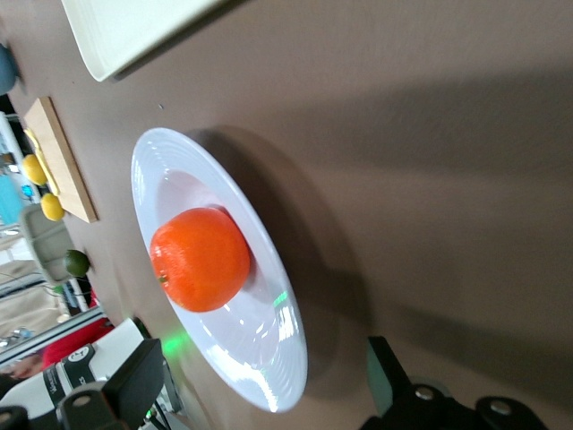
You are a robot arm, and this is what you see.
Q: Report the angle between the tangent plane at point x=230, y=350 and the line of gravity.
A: Approx. 66 degrees
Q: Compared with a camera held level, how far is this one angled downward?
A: Approx. 36 degrees
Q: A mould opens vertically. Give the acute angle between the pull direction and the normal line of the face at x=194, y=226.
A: Approx. 80 degrees
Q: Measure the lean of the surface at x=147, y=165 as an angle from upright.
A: Approx. 74 degrees
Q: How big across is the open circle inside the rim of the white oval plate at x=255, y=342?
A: Approx. 0.20 m
